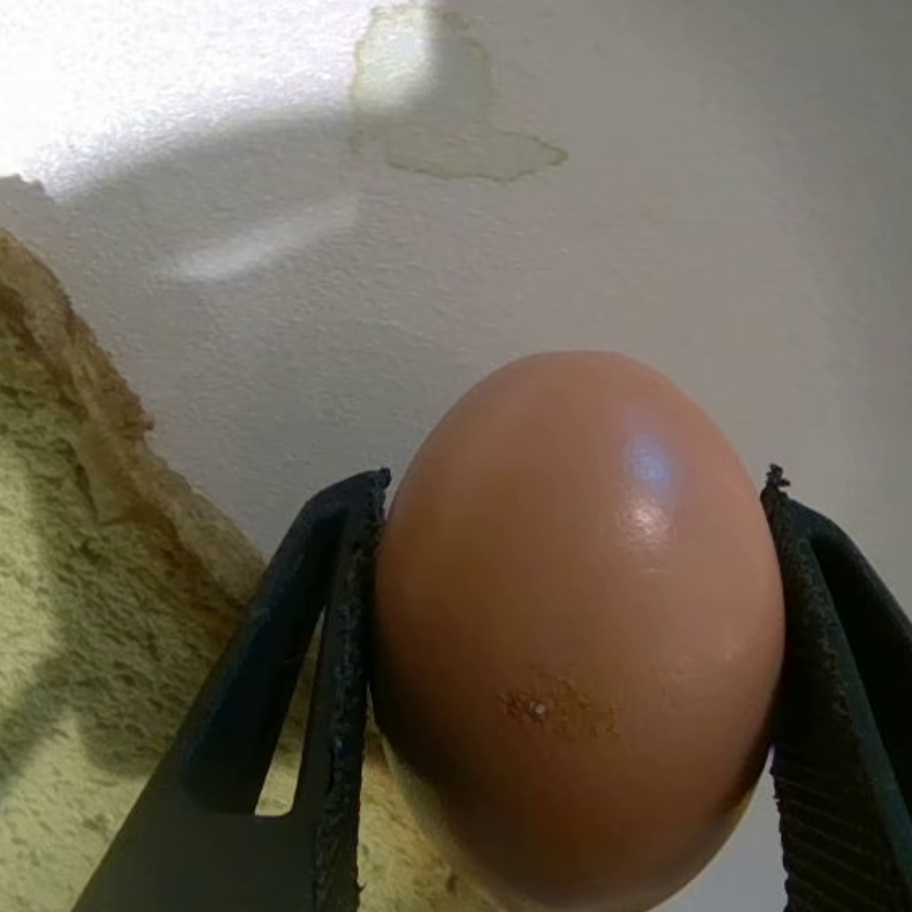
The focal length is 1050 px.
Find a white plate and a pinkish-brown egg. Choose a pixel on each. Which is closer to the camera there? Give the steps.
White plate: pixel (722, 199), depth ≈ 11.3 cm
Pinkish-brown egg: pixel (578, 636), depth ≈ 9.0 cm
Compare the depths: 9.0 < 11.3
Closer to the camera: pinkish-brown egg
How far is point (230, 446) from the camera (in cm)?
11.7
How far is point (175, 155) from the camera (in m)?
0.101
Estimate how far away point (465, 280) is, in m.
0.113
